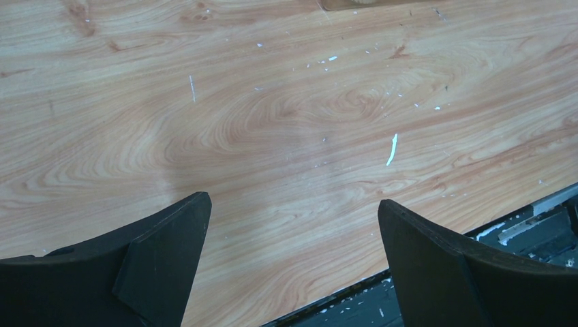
- Depth reading at pixel column 309, row 159?
- 27.0 centimeters
- So how far away from us is pixel column 252, row 90 in this picture?
- 25.9 centimeters
- distance from camera to pixel column 274, row 116?
- 26.4 centimeters
